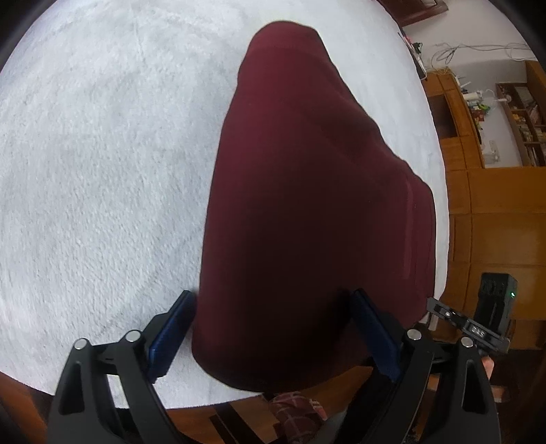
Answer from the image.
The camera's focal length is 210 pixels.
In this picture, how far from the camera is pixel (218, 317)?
~10.4 centimetres
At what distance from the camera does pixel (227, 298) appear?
~10.6 centimetres
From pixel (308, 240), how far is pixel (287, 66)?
~13.9 centimetres
